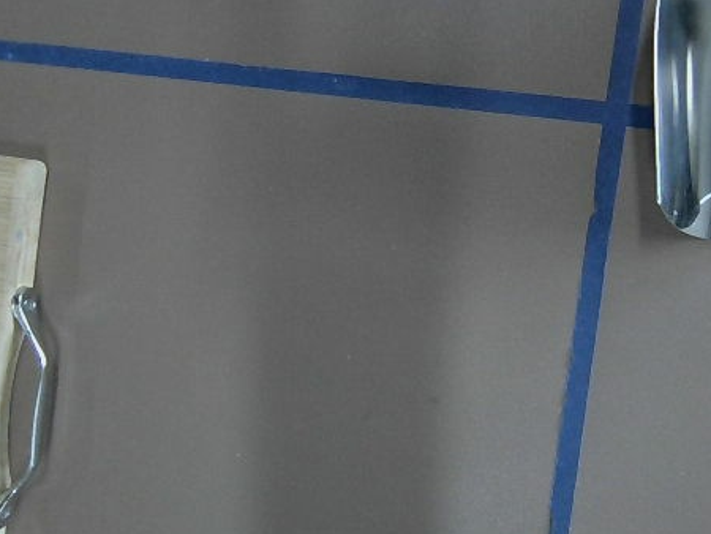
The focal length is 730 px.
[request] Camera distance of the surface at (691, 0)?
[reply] roughly 0.274 m
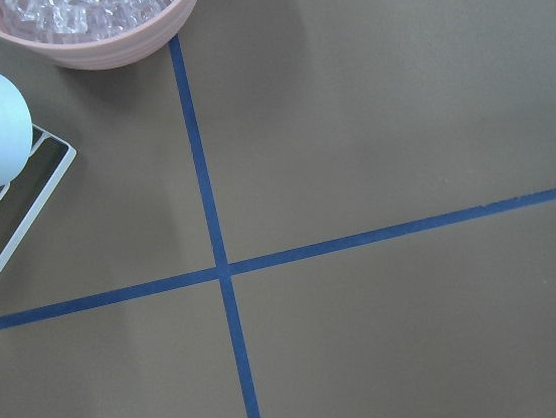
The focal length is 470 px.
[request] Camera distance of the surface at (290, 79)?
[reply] roughly 0.427 m
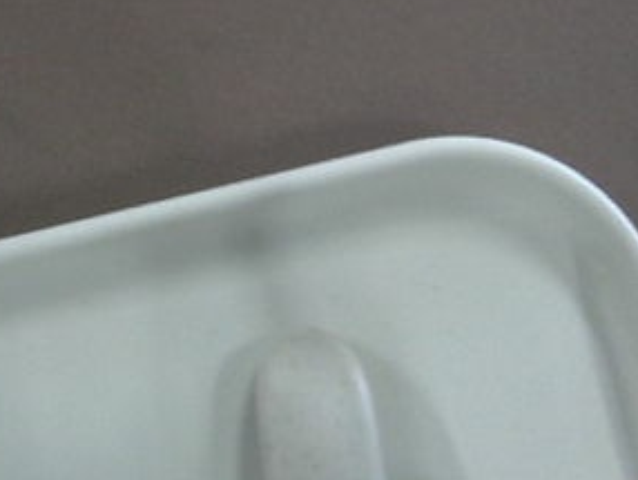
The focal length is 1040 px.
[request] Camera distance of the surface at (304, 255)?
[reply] roughly 0.167 m
